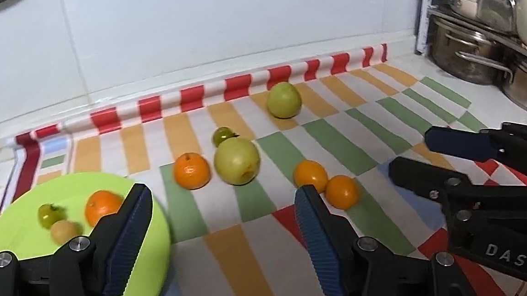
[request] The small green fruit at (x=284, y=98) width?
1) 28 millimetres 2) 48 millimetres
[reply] 2
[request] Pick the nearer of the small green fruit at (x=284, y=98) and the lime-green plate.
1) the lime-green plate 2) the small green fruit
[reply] 1
